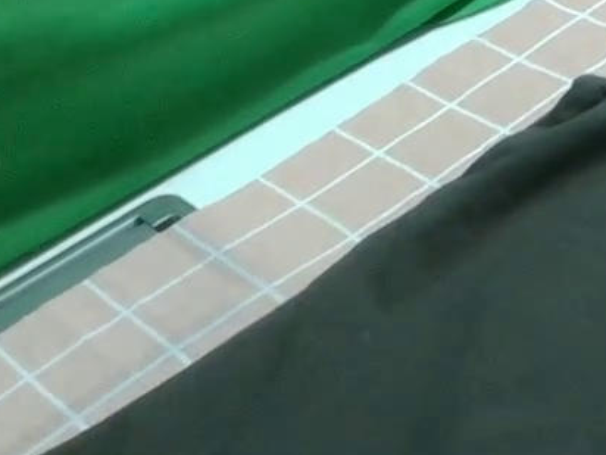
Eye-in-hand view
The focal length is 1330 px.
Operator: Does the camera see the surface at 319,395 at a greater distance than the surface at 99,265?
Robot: No.
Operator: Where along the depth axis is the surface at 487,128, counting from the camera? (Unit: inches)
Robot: 25.1 in.
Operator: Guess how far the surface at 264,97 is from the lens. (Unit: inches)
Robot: 27.2 in.
